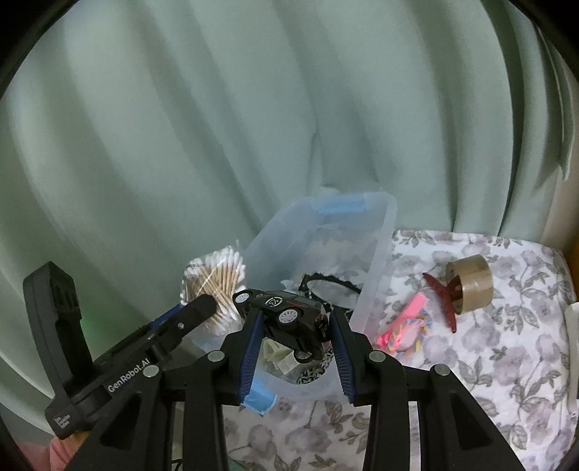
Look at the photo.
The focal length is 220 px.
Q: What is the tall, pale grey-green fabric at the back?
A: A curtain
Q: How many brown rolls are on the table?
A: There is one brown roll on the table.
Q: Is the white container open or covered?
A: The white container is open.
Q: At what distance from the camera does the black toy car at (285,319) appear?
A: 113 mm.
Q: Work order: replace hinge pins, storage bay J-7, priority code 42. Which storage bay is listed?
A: The storage bay listed is J-7.
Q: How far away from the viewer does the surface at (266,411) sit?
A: 173 mm.
